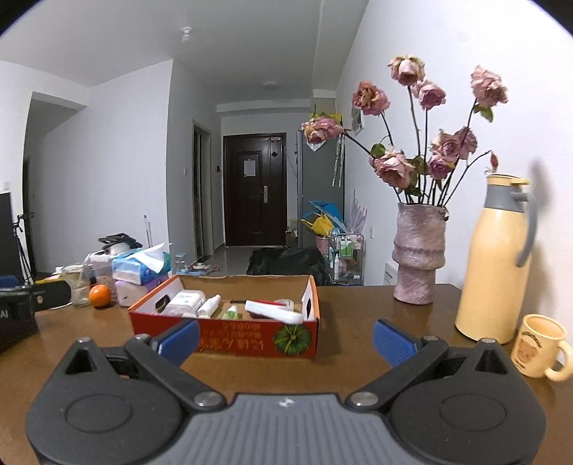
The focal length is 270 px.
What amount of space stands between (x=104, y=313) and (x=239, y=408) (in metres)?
0.657

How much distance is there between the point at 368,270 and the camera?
2.040 meters

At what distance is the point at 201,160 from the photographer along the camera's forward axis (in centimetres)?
392.1

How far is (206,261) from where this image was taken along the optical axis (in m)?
3.880

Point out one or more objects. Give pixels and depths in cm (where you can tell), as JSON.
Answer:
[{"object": "green-labelled tube", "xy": [231, 314]}, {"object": "small white bottle", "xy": [209, 306], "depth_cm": 54.6}, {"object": "white tub", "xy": [184, 302], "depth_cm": 51.5}, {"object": "cream thermos", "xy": [498, 260], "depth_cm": 35.7}, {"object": "cream mug", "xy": [537, 347]}, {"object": "open orange-red cardboard box", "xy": [229, 336], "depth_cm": 40.0}]

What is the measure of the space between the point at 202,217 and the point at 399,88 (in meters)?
3.438

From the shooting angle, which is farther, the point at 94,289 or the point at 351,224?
the point at 351,224

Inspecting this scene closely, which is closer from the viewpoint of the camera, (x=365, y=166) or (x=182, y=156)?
(x=365, y=166)

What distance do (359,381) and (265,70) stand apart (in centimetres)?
375.3

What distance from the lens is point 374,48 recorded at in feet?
4.567

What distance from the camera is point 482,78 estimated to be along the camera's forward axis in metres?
0.298

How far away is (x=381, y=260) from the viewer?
1713mm

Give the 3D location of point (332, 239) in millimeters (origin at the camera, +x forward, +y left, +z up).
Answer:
(2211, -377, 151)

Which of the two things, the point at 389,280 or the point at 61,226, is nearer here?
the point at 389,280

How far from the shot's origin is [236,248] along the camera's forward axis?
485.7 centimetres

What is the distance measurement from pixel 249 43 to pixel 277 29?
413 millimetres

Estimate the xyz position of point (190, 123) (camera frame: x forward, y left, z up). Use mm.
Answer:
(3131, 1323, 1827)

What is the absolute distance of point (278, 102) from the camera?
162.31 inches
